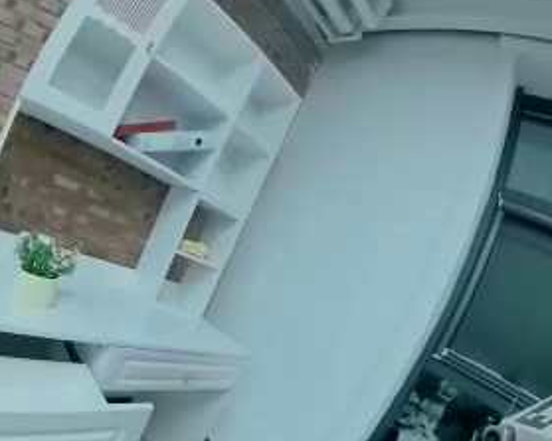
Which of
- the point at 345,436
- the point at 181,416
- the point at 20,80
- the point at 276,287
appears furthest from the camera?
the point at 276,287

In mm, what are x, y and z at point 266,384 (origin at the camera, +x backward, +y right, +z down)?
(-1304, -27, 785)

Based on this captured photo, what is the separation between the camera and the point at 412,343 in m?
1.096

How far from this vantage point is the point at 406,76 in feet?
5.336

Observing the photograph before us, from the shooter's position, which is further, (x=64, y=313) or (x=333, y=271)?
(x=333, y=271)

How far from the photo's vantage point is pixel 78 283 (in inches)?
36.19

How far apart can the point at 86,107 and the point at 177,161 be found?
1.734 feet

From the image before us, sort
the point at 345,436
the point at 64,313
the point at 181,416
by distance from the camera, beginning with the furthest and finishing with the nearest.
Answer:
the point at 181,416 → the point at 345,436 → the point at 64,313

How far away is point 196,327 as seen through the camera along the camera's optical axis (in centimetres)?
112.8

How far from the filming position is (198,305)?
1.341m

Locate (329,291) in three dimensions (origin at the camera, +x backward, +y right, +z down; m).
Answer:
(-1.360, 0.250, 0.317)

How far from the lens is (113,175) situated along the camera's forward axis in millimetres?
1204

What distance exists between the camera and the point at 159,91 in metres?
1.200

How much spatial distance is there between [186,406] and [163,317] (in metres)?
0.503

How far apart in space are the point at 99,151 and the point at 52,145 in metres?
0.196

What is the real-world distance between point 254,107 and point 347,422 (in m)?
1.549

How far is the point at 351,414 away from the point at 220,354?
2.045 feet

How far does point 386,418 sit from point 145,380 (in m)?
1.168

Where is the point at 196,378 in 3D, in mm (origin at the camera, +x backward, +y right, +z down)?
(-905, -265, 539)

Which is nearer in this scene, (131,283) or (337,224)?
(131,283)

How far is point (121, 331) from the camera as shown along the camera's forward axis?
728mm

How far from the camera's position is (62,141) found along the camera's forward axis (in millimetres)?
1018

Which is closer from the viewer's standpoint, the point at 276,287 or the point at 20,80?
the point at 20,80
